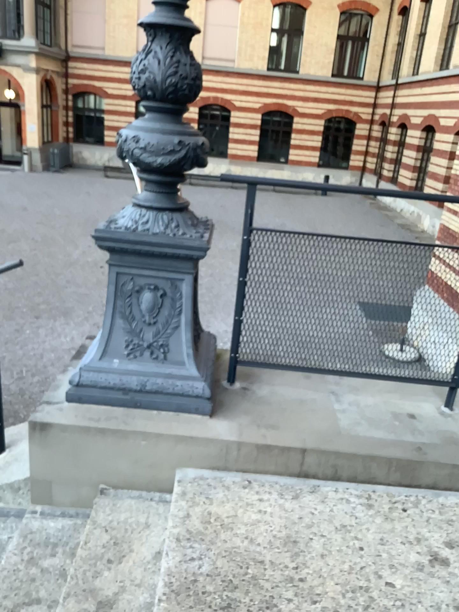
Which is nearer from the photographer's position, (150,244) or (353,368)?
(150,244)

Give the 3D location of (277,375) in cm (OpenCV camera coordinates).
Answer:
(25, 39, 262)

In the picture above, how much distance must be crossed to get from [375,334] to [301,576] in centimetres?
113

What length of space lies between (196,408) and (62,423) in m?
0.56

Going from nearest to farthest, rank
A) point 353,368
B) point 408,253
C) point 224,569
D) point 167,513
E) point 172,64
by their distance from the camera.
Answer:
point 224,569 < point 172,64 < point 167,513 < point 408,253 < point 353,368

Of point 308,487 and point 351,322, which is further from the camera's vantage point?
point 351,322

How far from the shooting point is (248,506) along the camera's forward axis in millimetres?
1995

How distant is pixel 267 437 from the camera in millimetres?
2166

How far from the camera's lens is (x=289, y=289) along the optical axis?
2352mm

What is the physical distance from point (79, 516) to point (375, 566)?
1.23m

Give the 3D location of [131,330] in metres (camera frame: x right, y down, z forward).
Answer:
(-0.42, 0.13, 2.23)

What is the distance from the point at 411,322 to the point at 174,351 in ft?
3.63

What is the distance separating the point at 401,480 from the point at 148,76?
6.37 ft

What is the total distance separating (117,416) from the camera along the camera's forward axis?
2.17 metres

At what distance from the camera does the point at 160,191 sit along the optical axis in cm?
212

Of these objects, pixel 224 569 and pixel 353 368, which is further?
pixel 353 368

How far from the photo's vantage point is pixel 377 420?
2.37 metres

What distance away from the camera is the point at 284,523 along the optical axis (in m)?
1.93

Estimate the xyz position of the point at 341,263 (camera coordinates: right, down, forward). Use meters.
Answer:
(0.51, -0.16, 2.31)

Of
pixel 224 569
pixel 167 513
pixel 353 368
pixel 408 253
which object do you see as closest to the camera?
pixel 224 569

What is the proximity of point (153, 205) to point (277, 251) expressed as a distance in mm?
578

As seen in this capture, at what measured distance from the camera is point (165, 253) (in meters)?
2.10

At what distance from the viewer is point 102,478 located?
87.1 inches
